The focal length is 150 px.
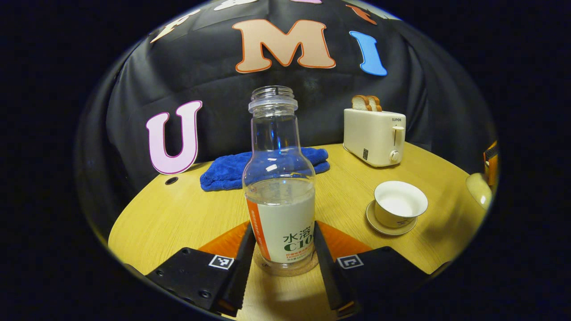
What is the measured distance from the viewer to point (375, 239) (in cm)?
13.4

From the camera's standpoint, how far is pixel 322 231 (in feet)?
0.36

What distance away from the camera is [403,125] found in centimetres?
26.3

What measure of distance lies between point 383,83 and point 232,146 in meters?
0.71

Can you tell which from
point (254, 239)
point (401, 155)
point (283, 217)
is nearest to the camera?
point (283, 217)

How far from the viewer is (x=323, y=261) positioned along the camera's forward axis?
7.7 cm

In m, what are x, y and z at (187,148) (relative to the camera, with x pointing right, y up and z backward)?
(-0.345, 0.057, -0.412)

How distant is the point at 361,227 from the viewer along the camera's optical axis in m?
0.16

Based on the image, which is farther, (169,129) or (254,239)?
(169,129)

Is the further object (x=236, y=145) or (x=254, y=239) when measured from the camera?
(x=236, y=145)

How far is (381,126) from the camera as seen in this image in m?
0.27

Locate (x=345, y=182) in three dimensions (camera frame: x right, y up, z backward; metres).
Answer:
(0.129, -0.049, -0.283)

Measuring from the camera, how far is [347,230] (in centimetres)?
16.2

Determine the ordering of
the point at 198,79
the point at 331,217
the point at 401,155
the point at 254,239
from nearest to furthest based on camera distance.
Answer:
the point at 254,239, the point at 331,217, the point at 401,155, the point at 198,79

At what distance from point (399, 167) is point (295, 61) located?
499 mm

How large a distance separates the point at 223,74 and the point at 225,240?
0.50 meters

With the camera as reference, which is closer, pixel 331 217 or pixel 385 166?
pixel 331 217

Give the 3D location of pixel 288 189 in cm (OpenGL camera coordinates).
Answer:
(0.2, -2.0, -9.2)

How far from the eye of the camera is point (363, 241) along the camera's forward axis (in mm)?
136

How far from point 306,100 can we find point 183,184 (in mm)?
503

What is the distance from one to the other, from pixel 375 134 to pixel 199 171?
21.04 inches

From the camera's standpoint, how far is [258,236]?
104mm

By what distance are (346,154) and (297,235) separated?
404 mm
